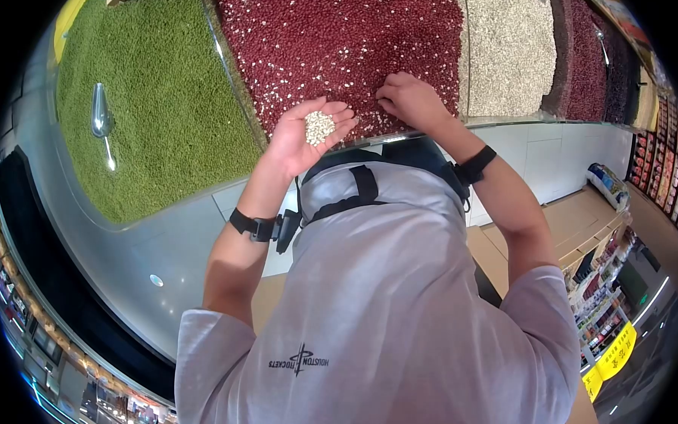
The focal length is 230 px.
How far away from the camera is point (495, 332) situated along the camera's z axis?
16.9 centimetres

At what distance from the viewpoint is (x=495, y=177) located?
0.290 meters

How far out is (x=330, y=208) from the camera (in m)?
0.404

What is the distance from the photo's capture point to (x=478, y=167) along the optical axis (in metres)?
0.314

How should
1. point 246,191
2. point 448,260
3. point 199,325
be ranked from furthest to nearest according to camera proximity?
point 246,191
point 448,260
point 199,325

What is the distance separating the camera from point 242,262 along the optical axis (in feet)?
1.049

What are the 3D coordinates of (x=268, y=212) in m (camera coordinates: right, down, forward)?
(-0.106, 0.000, 0.343)

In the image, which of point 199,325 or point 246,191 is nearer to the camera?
point 199,325

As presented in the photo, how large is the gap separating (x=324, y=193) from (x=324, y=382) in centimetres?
33.3

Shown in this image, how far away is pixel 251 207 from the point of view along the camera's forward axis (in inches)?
12.93

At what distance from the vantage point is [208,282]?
1.011 ft

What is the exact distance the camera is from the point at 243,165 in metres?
0.465

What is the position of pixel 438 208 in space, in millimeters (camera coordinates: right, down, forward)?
(163, -7, 359)

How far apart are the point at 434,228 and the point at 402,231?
60 mm

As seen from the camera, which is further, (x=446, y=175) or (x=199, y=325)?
(x=446, y=175)

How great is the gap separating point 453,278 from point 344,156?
0.362 meters

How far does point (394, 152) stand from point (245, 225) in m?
0.738

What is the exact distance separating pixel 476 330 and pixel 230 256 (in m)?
0.329

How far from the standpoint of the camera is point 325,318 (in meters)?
0.206

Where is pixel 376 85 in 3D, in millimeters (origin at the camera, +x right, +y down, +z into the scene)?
(69, -238, 387)

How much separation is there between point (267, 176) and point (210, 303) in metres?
0.213

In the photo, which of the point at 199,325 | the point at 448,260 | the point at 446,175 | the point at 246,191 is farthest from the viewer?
the point at 446,175
